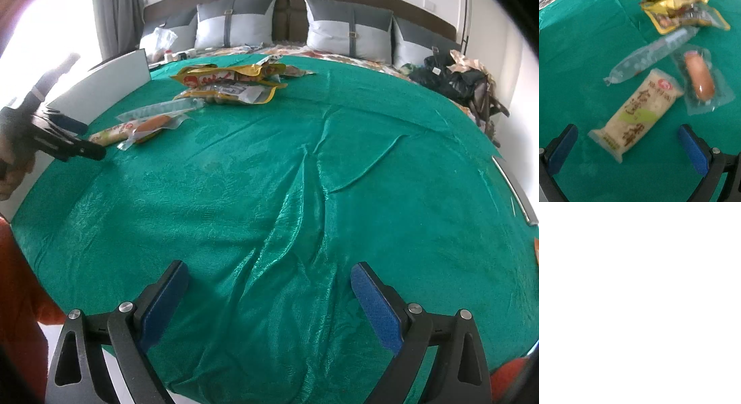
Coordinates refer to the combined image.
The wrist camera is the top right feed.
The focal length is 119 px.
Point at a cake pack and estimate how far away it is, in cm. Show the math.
Pixel: (635, 110)
Endpoints: (625, 101), (652, 126)
Size in the image = sqrt((652 - 625)**2 + (126 - 101)**2) = 37 px
Physical size ~ 3.5 cm
Distance from the camera = focal length * physical size / size in the image = 119 * 3.5 / 37 = 11.3 cm
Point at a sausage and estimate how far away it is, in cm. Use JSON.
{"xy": [700, 76], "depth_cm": 10.6}
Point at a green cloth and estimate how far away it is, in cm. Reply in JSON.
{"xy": [579, 50], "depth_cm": 16.5}
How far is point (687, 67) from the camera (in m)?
0.123
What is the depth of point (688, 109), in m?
0.113
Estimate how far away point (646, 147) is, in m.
0.106
